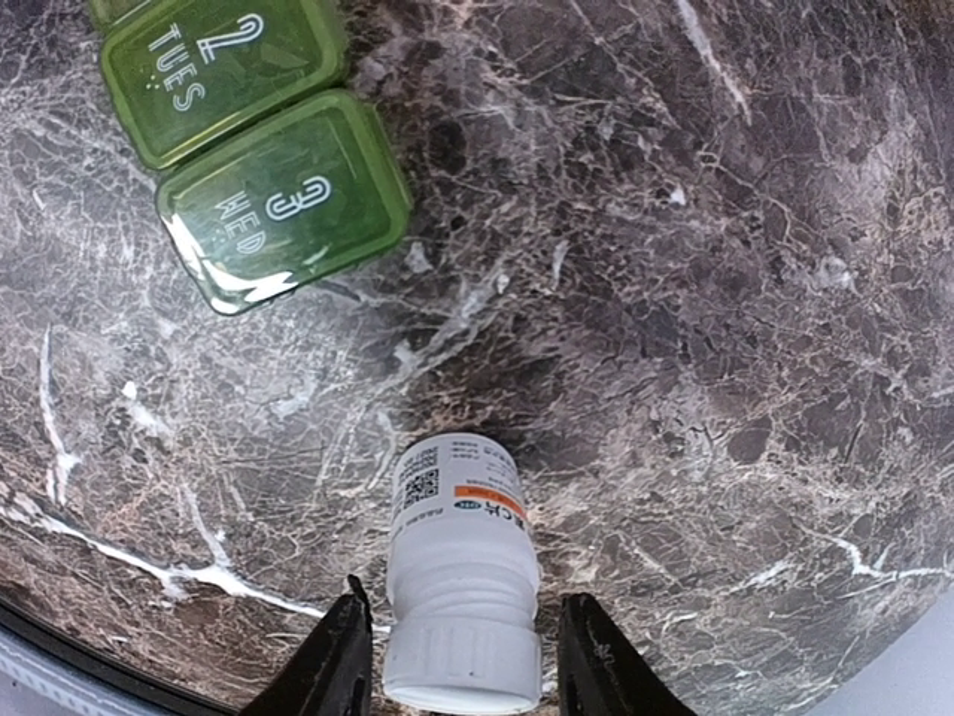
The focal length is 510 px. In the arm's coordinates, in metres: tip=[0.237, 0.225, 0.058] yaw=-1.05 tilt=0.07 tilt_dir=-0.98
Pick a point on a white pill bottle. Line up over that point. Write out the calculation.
White pill bottle: at (462, 567)
Where the gripper would land: (464, 618)
Offset right in the picture ≈ 0.000 m
Offset up in the picture ≈ 0.010 m
Picture right, in the arm's axes = (cos(yaw), sin(yaw)) = (cos(-1.05), sin(-1.05)) = (0.498, -0.867)
Picture up, in the arm's axes = (-sin(yaw), cos(yaw)) = (0.867, 0.498)
Move = offset right · picture right + offset up · picture up = 0.000 · (0.498, -0.867) + 0.010 · (0.867, 0.498) = (0.009, 0.005) m
Goal = tip + move = (0.237, 0.225) + (0.009, 0.005) = (0.246, 0.230) m
Distance to move = √(0.009² + 0.005²) = 0.010 m
Lined up before the move (within 0.02 m)? 0.010 < 0.02, so yes
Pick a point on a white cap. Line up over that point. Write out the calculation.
White cap: at (449, 664)
Where the gripper would land: (464, 618)
Offset right in the picture ≈ -0.004 m
Offset up in the picture ≈ 0.008 m (measured in the arm's xy plane; from this camera angle, the point appears below the landing spot)
Picture right, in the arm's axes = (cos(yaw), sin(yaw)) = (cos(-1.05), sin(-1.05)) = (0.498, -0.867)
Picture up, in the arm's axes = (-sin(yaw), cos(yaw)) = (0.867, 0.498)
Move = offset right · picture right + offset up · picture up = -0.004 · (0.498, -0.867) + 0.008 · (0.867, 0.498) = (0.005, 0.007) m
Goal = tip + move = (0.237, 0.225) + (0.005, 0.007) = (0.242, 0.232) m
Distance to move = √(0.005² + 0.007²) = 0.009 m
Lined up before the move (within 0.02 m)? 0.009 < 0.02, so yes
